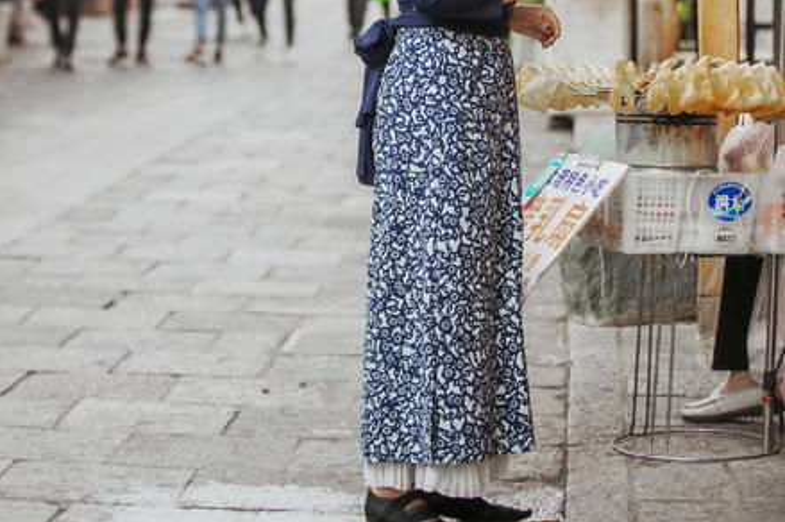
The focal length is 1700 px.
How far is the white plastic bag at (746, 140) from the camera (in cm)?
437.5
